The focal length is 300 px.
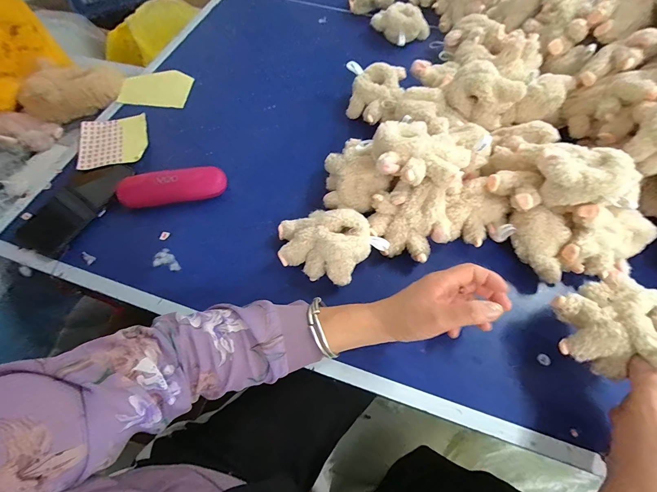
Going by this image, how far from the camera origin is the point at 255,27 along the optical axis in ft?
2.28

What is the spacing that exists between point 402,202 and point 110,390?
35.4cm

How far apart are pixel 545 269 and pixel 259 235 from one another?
38.2cm

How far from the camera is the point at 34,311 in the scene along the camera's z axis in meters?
0.48

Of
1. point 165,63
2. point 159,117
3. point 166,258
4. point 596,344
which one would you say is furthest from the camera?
point 165,63

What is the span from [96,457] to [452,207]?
45.0 centimetres

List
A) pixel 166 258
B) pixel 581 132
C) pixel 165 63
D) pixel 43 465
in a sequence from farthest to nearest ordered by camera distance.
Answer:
pixel 165 63 → pixel 581 132 → pixel 166 258 → pixel 43 465

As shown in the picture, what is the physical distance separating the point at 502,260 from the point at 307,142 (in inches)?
14.24

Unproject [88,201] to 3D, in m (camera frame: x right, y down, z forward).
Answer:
(-0.351, -0.065, 0.440)

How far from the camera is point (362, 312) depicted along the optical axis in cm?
32.6

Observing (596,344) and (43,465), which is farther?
(596,344)

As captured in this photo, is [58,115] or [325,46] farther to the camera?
[325,46]

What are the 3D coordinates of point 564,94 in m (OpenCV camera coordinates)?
(0.365, -0.234, 0.465)

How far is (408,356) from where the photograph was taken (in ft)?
1.18

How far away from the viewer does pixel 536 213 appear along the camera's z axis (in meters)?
0.38

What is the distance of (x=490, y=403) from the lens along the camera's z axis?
0.34 m

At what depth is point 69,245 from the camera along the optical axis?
40.8 cm

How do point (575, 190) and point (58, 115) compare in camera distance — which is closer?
point (575, 190)

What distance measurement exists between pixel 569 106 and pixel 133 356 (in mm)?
678

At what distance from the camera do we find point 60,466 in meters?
0.20

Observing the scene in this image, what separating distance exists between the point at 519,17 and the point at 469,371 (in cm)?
64.3

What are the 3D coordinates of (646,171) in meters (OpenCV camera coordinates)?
(0.410, -0.096, 0.388)

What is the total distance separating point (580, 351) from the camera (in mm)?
313
